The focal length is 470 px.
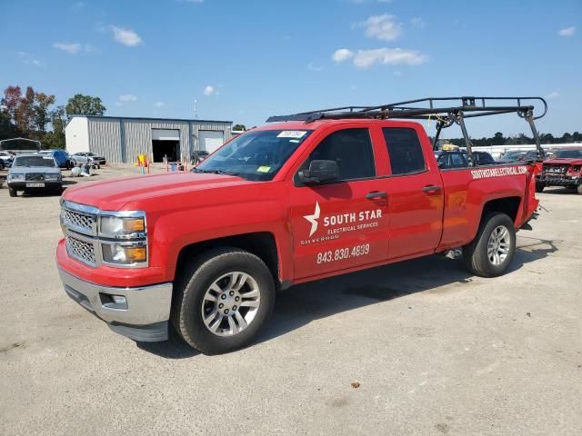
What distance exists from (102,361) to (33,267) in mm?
3625

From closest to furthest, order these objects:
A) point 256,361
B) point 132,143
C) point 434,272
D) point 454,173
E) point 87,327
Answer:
point 256,361 < point 87,327 < point 454,173 < point 434,272 < point 132,143

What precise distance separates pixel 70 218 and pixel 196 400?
189 centimetres

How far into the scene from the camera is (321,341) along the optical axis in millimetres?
4035

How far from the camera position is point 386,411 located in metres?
2.99

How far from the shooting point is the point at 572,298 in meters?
5.14

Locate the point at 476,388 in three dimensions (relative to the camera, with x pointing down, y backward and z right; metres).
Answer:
(1.18, -3.25, 1.29)

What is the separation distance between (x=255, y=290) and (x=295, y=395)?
1.01 metres

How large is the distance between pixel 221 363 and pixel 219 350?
5.4 inches

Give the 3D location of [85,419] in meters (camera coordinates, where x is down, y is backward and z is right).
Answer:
(1.26, -2.94, -1.29)

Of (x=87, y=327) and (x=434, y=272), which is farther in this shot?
(x=434, y=272)

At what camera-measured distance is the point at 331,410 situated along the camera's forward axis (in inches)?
118

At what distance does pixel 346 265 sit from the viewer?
4469 millimetres

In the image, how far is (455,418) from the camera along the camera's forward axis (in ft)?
9.52

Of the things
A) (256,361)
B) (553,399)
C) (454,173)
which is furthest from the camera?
(454,173)

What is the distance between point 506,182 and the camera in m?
5.94

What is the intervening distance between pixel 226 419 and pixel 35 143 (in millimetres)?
85458

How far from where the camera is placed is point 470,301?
5.05m

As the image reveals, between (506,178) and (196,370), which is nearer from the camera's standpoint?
(196,370)

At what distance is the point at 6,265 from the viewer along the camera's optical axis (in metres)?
6.72

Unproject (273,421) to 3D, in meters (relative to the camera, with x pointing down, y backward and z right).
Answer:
(1.26, -2.90, -0.11)

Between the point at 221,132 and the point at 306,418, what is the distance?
57976mm

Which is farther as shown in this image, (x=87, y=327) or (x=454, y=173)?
(x=454, y=173)
